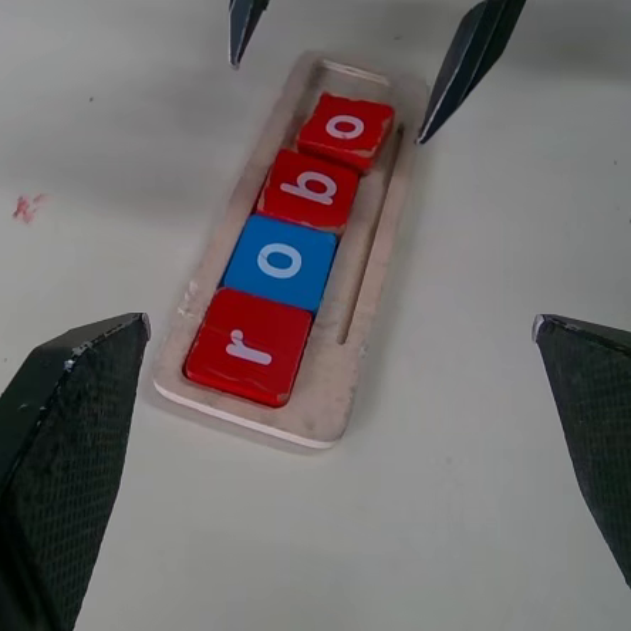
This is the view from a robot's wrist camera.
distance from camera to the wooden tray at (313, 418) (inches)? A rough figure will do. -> around 7 in
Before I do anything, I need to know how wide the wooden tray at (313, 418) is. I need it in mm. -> around 59 mm
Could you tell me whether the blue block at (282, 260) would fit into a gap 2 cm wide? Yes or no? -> no
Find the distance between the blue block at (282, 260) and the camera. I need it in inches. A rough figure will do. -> around 7 in
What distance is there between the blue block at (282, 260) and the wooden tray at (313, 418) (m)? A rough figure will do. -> around 0.05 m
